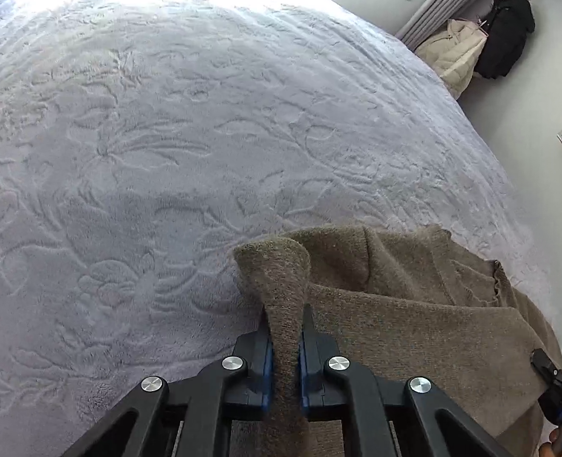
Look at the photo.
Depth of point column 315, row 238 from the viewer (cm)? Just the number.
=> 14.2
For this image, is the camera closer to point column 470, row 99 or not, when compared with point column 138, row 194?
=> No
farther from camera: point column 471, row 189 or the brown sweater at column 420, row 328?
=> point column 471, row 189
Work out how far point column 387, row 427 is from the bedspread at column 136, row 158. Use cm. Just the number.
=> 16.8
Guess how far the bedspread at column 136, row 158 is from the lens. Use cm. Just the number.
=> 13.5
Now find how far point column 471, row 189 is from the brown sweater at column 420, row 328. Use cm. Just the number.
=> 25.3
